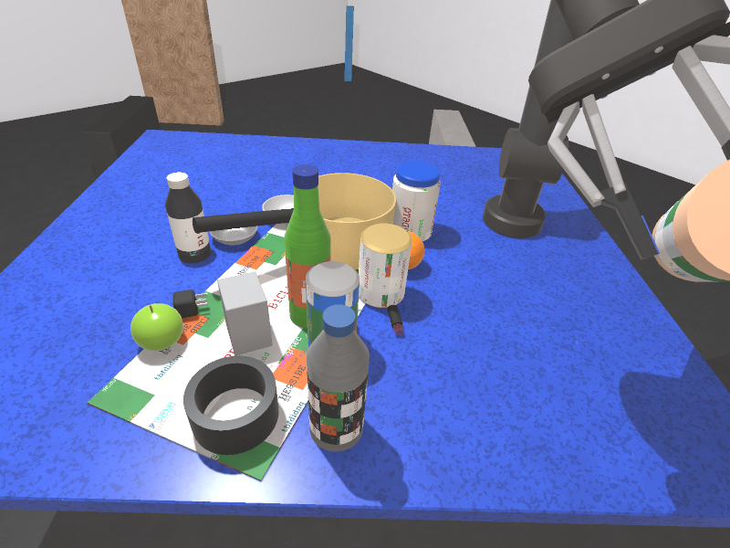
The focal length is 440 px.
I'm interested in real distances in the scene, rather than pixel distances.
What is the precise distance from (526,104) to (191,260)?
626 mm

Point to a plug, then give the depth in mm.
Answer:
(188, 302), 622 mm

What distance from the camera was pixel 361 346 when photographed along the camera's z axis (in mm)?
430

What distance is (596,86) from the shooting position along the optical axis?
1.080 ft

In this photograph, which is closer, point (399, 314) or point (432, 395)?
point (432, 395)

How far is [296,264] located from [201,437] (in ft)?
0.74

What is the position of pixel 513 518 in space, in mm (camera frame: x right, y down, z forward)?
(156, 256, 466)

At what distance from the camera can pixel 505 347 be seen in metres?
0.63

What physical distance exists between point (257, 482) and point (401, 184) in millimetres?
502

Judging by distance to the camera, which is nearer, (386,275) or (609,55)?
(609,55)

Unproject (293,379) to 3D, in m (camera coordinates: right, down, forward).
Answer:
(-0.091, 0.134, 0.566)

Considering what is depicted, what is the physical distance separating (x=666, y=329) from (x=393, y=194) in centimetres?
47.5

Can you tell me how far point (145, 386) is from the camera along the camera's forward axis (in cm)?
54.5

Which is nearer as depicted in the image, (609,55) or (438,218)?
(609,55)

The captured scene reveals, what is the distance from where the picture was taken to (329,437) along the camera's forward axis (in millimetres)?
478

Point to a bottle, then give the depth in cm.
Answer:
(182,219), 68.8 cm

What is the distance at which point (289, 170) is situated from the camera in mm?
1027

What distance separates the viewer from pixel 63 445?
1.591 feet

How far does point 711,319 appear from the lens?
162.9 centimetres
